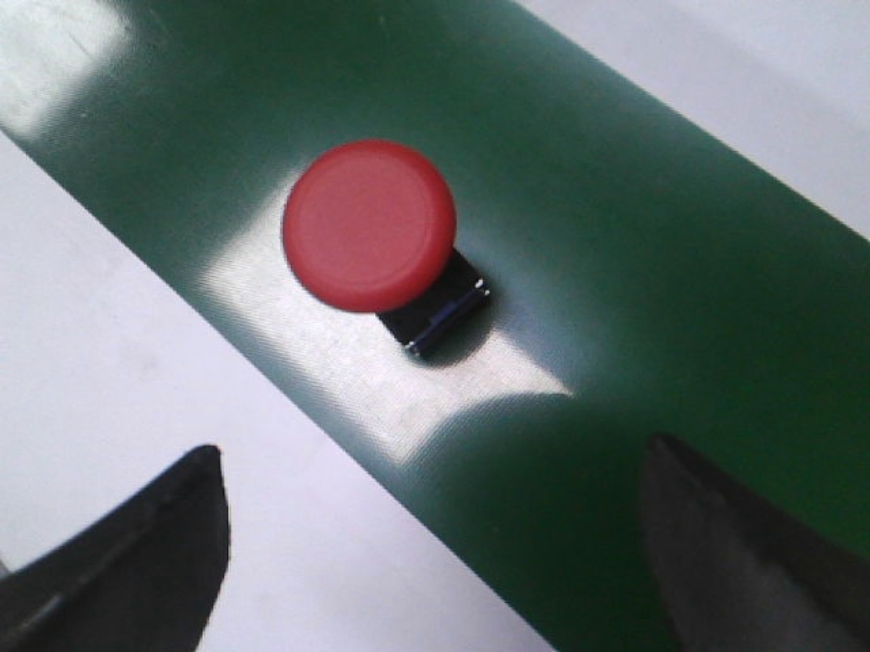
Tool tip up/down in camera frame to the red button ... up
the red button side-to-side offset from the jaws ... left by 0.6 inches
fingers to the red button forward along the gripper's axis ... 1.4 inches
